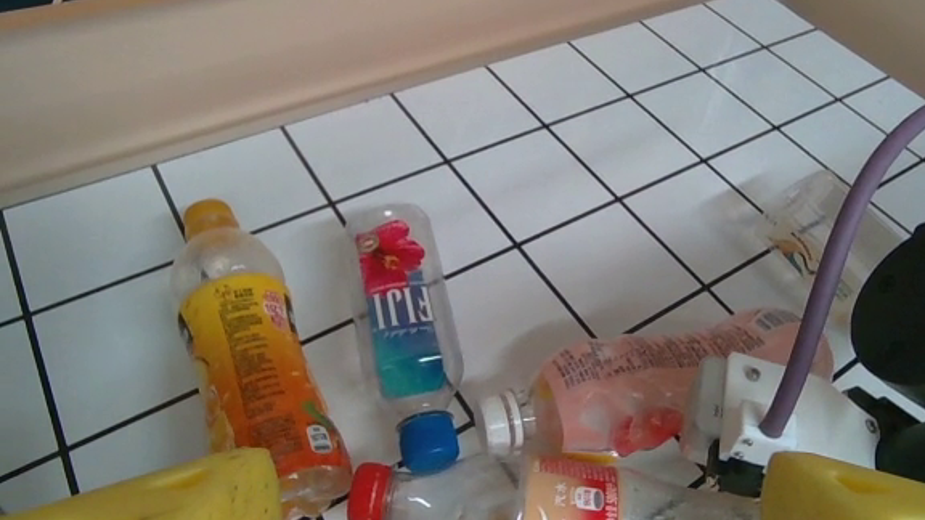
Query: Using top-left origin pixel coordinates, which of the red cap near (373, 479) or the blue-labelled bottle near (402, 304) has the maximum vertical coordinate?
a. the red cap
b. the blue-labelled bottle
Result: a
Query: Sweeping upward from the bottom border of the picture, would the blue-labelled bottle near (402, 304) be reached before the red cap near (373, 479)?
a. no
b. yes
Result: a
